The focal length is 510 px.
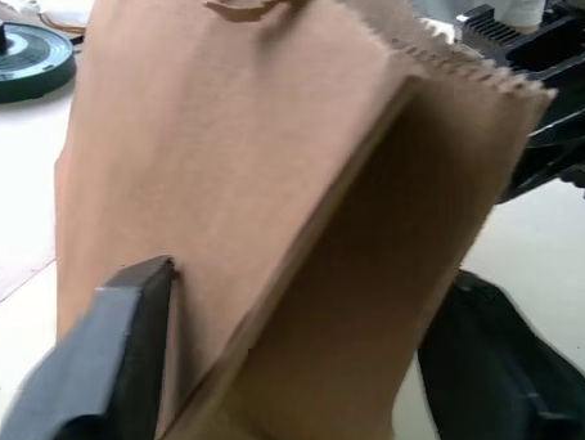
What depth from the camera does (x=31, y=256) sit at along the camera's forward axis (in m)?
0.223

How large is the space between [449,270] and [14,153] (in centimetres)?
28.4

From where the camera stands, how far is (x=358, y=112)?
0.218 feet

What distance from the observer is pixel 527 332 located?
0.074 m

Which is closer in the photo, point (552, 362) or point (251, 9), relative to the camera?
point (552, 362)

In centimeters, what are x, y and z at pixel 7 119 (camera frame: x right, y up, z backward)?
(-18.4, 6.6, -31.6)

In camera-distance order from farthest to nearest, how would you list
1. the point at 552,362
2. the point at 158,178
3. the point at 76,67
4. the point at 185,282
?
1. the point at 76,67
2. the point at 158,178
3. the point at 185,282
4. the point at 552,362

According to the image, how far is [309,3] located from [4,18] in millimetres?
453

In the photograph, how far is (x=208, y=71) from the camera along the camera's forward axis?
0.105 m

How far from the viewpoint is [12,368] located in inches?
6.89

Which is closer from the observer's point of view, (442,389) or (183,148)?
(442,389)

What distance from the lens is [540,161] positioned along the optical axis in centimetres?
11.9

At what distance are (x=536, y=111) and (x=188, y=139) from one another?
0.217ft

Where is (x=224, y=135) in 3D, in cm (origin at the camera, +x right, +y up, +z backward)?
(-1.3, 1.5, -9.5)

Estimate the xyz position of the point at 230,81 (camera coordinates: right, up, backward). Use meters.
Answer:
(-0.012, 0.026, -0.097)

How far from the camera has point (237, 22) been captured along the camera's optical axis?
9.8 centimetres

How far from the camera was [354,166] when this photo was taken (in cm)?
6.6

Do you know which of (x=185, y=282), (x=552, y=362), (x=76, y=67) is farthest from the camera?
(x=76, y=67)

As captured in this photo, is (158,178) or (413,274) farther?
(158,178)

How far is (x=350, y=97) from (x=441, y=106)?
0.012 meters

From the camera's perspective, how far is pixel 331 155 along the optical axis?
68 mm

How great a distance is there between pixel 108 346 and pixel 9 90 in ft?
1.085
